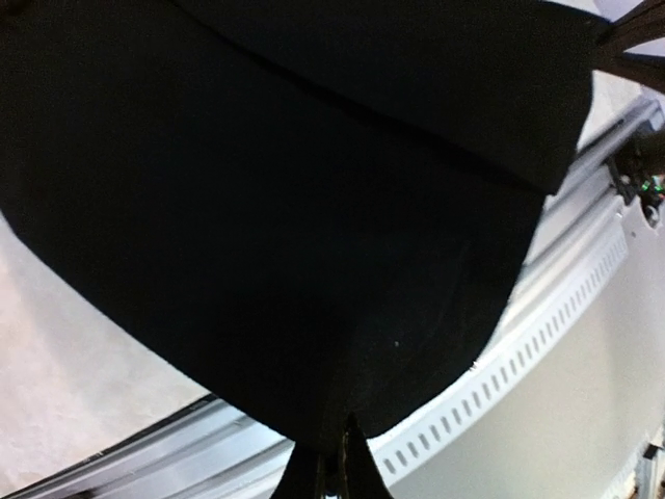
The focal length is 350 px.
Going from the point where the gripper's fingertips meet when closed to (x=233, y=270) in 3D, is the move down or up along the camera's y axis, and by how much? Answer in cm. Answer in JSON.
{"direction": "up", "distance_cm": 3.7}

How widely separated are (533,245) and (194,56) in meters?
0.299

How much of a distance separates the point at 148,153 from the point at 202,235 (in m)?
0.059

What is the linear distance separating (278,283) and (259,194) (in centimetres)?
5.4

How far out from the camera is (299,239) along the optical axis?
0.212 metres

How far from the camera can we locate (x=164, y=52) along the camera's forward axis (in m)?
0.176

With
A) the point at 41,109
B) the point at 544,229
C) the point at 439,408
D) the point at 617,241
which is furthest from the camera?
the point at 617,241

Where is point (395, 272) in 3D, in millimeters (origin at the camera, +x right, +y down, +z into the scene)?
(42, 18, 226)

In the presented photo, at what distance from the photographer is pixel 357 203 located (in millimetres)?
221

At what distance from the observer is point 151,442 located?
185mm

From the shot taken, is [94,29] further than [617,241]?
No

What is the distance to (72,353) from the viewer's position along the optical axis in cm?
17.6

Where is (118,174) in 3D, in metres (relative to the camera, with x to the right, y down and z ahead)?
(-0.123, -0.041, 0.178)

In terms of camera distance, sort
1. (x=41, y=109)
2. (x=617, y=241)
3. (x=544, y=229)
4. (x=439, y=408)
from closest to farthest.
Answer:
1. (x=41, y=109)
2. (x=439, y=408)
3. (x=544, y=229)
4. (x=617, y=241)

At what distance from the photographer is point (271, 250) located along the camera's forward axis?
207mm

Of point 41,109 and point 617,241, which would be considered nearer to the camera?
point 41,109

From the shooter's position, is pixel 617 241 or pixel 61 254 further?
pixel 617 241

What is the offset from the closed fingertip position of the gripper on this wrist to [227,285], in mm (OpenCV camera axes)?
(-60, -29, 104)

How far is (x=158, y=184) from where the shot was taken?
0.185 metres

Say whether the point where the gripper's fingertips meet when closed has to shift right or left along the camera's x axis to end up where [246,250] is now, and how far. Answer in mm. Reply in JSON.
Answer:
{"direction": "left", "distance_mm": 49}

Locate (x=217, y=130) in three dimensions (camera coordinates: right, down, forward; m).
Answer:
(-0.067, -0.068, 0.197)

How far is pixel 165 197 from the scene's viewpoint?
18.6 centimetres

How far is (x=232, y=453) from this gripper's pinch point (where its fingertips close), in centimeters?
15.1

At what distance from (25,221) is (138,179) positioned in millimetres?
83

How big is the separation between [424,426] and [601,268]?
0.855 ft

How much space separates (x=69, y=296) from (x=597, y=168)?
504mm

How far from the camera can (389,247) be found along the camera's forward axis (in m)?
0.225
